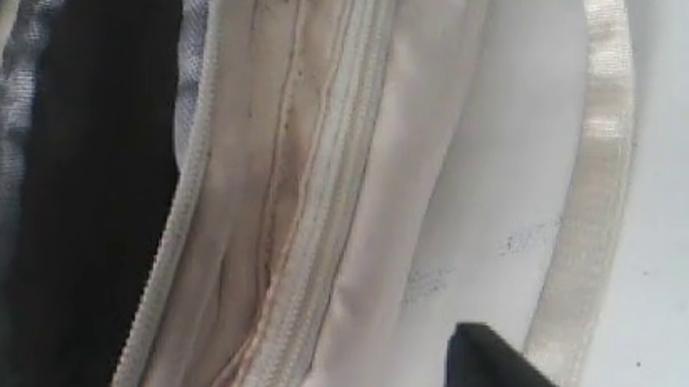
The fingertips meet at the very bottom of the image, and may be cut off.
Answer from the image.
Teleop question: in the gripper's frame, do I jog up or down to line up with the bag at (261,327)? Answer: down
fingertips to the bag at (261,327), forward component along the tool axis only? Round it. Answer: about 5 centimeters
